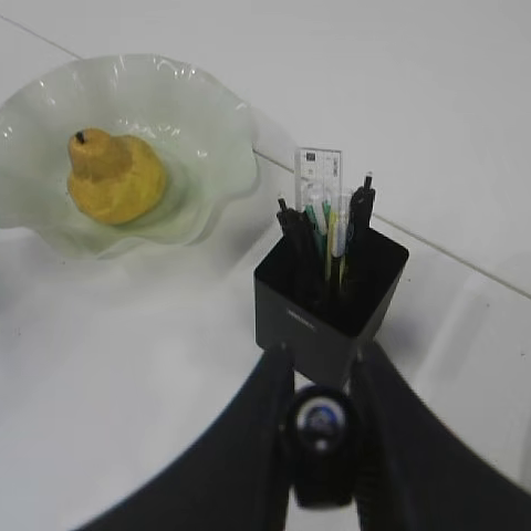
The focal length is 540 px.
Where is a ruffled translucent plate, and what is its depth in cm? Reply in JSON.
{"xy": [156, 99], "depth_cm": 51.2}
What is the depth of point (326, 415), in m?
0.101
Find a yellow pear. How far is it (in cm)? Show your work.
Pixel: (118, 176)
Edges: (116, 224), (118, 136)
Apparent size = √((118 - 116)² + (224 - 136)²) = 88 px
Physical size ≈ 7.0 cm
Depth = focal length · physical size / apparent size = 540 · 7.0 / 88 = 43.0 cm
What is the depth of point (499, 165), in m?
0.534
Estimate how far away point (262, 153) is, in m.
0.524
